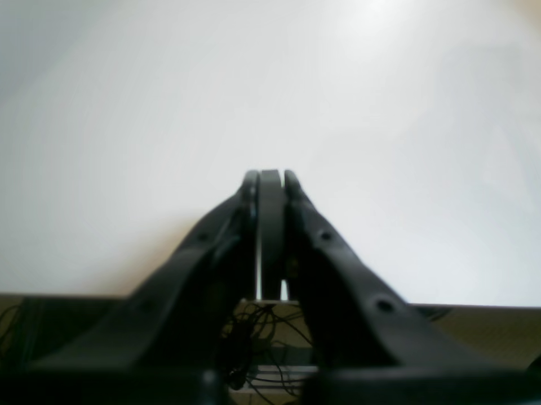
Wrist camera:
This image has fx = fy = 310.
Input: Kindly provide the distance between point x=4, y=44 and point x=476, y=200. Use inches.
Output: about 11.8 in
Input: distance point x=62, y=229 and point x=268, y=177
Use inches.
Output: about 4.2 in
Input: Quick sanity check: point x=509, y=340 more than 20 in out from the camera? Write 1 for yes and 0 for no.
Output: 1
